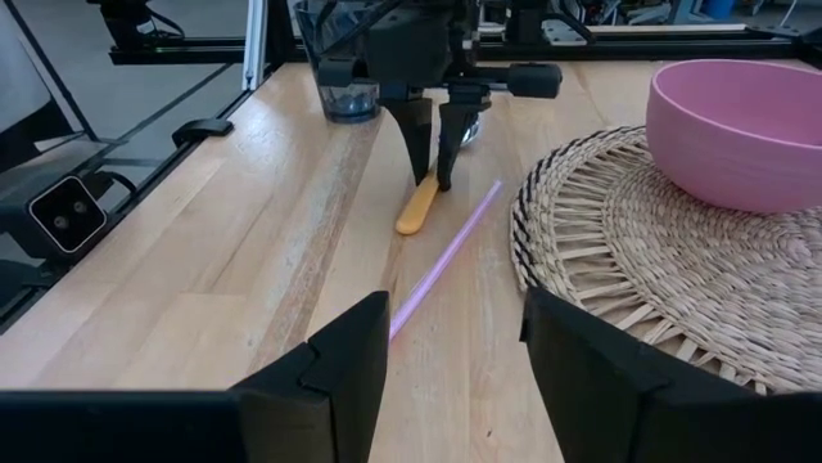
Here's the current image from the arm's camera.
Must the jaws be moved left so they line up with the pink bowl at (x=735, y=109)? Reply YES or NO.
NO
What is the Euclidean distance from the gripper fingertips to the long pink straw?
154 mm
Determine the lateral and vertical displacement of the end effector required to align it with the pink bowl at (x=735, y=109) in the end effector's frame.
258 mm to the right, 32 mm up
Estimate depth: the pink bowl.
344 mm
